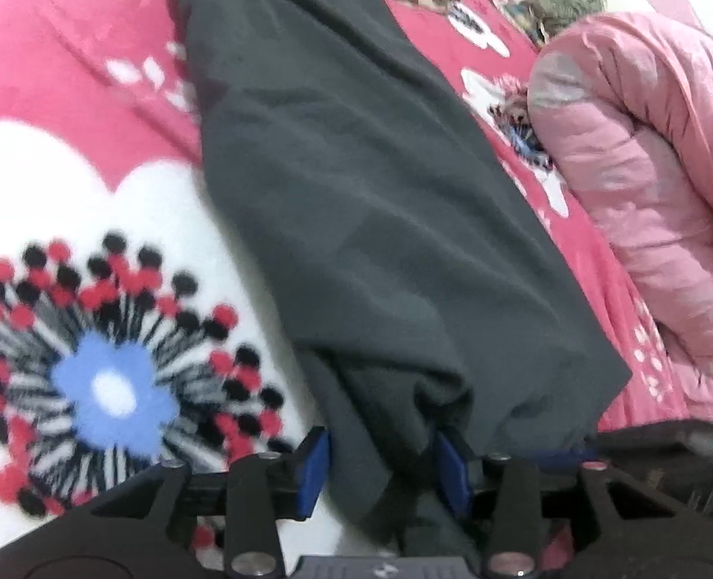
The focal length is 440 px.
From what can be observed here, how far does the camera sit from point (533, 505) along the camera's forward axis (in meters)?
0.072

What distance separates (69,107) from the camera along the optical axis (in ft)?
0.546

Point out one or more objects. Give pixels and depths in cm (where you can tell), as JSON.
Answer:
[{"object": "pink flowered blanket", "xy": [30, 82]}, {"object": "dark grey garment", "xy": [369, 180]}, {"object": "rolled pink quilt", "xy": [684, 180], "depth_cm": 44.5}]

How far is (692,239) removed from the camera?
1.523ft

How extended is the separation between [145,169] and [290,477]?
155mm

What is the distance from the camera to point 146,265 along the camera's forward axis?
0.162m

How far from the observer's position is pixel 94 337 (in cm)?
13.8

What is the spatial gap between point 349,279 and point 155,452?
100mm

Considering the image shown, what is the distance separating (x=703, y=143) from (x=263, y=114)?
52.1cm

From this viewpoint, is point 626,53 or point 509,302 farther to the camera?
point 626,53

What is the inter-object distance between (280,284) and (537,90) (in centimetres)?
48.1

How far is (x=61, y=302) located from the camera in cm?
13.5

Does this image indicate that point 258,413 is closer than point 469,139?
Yes

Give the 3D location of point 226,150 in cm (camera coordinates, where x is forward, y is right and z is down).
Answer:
(18.8, -6.0, -6.5)

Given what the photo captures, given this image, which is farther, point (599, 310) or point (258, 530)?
point (599, 310)

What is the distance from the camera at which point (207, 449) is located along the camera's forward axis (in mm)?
147

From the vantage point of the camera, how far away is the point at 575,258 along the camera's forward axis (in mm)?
414

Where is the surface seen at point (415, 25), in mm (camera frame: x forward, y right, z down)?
(498, 70, -353)
